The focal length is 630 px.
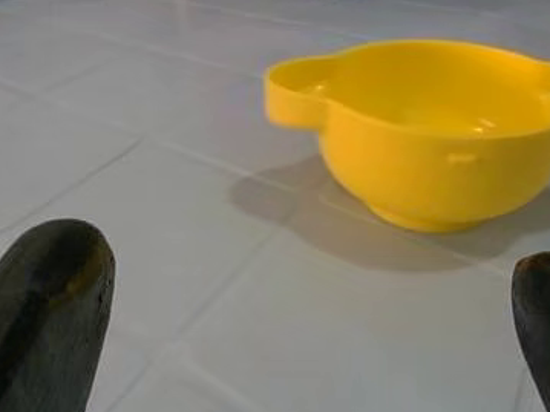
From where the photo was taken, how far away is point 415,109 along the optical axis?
313 millimetres

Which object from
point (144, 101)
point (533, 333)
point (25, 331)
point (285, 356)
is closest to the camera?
point (25, 331)

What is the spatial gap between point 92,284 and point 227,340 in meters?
0.131

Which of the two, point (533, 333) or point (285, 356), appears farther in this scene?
point (285, 356)

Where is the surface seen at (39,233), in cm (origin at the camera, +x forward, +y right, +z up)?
(9.0, -3.5, -0.4)

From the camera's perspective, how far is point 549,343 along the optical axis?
0.295 feet

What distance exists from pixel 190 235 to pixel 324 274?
0.063 metres

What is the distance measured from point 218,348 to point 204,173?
0.123 meters

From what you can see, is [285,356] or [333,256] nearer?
[285,356]

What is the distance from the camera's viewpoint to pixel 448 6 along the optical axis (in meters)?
0.559

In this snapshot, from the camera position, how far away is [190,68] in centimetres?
44.0

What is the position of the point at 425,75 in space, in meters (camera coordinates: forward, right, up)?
(0.304, 0.073, 0.064)

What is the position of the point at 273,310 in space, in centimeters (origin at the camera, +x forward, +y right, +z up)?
(22.6, -0.1, -3.8)

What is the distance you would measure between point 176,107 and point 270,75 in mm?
129

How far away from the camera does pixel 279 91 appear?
25.4cm

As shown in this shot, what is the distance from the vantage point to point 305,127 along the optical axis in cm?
25.5

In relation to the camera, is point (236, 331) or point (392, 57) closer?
point (236, 331)

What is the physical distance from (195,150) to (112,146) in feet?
0.154

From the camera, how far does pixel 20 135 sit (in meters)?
0.356

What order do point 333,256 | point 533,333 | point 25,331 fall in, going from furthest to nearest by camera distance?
point 333,256 → point 533,333 → point 25,331

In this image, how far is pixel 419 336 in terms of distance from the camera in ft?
0.697

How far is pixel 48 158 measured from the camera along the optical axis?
13.03 inches

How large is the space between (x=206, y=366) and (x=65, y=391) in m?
0.128
